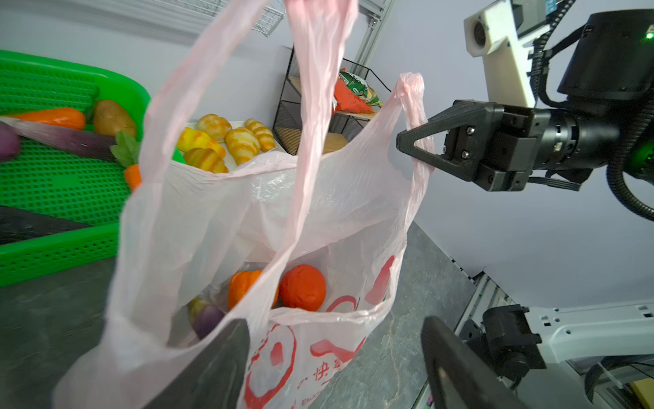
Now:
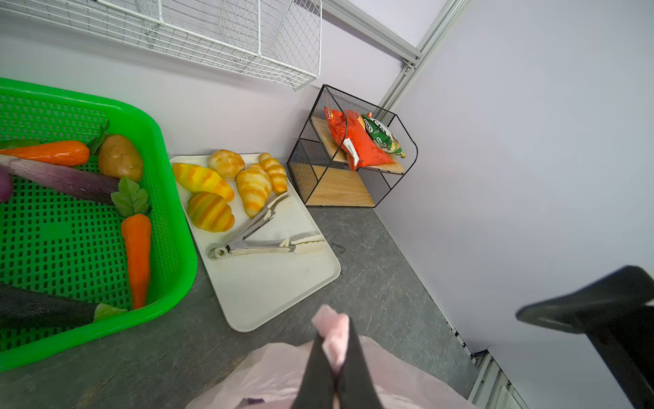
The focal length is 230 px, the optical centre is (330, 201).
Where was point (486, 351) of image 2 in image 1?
[483, 272]
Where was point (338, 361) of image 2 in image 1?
moved
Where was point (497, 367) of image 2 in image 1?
[494, 284]
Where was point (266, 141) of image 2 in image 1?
[251, 108]
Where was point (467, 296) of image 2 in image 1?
[458, 224]
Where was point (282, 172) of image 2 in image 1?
[268, 132]
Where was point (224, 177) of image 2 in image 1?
[214, 137]
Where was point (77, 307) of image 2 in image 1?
hidden
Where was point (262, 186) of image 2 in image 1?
[250, 142]
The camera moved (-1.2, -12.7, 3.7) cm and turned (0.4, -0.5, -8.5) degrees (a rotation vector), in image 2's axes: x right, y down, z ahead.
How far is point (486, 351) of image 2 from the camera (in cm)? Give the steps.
In image 1: (483, 272)
Lens distortion: small, but non-square pixels can throw off triangulation
Estimated depth: about 65.0 cm
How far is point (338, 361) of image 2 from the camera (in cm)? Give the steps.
In image 1: it moved, so can't triangulate
Estimated depth: about 7.0 cm
